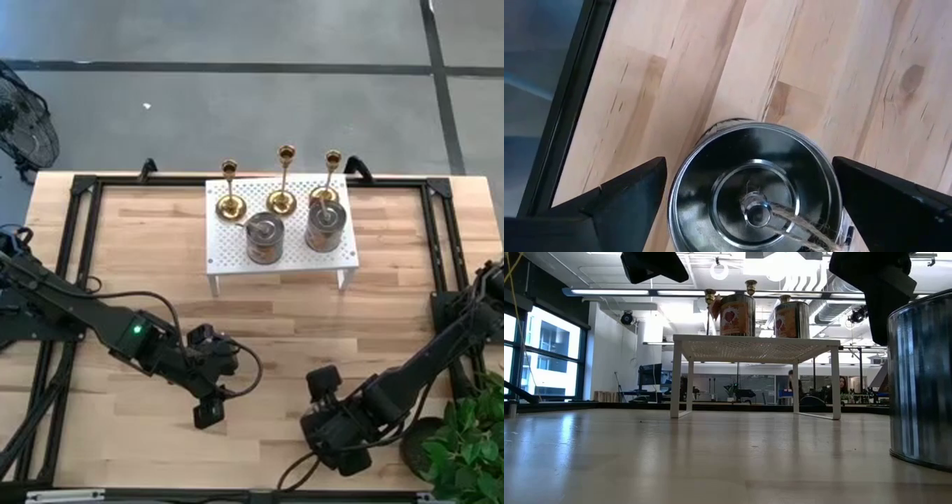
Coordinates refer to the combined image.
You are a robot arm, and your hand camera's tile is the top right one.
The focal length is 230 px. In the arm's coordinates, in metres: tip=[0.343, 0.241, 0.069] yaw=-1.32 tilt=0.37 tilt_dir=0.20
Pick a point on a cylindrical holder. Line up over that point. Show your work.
Cylindrical holder: pixel (753, 185)
Going straight down, the gripper lands at: (754, 164)
Gap right in the image ~ -0.003 m
Gap up in the image ~ -0.007 m
Image right, in the arm's axes = (cos(yaw), sin(yaw)) = (cos(-1.32), sin(-1.32)) = (0.248, -0.969)
Image up, in the arm's axes = (-sin(yaw), cos(yaw)) = (0.969, 0.248)
Move = gap right * image right + gap up * image up = -0.003 * (0.248, -0.969) + (-0.007) * (0.969, 0.248) = (-0.008, 0.001) m
Goal = tip + move = (0.343, 0.241) + (-0.008, 0.001) = (0.335, 0.242) m
Length of the move = sqrt((-0.008)**2 + 0.001**2) = 0.008 m
Lined up before the move (within 0.02 m)? 0.008 < 0.02, so yes
